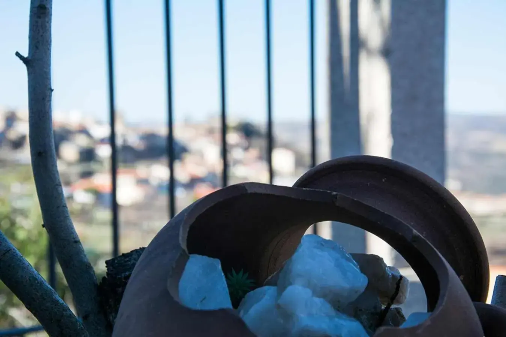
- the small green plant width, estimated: 1.4 in
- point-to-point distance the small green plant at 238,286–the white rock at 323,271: 3.6 in
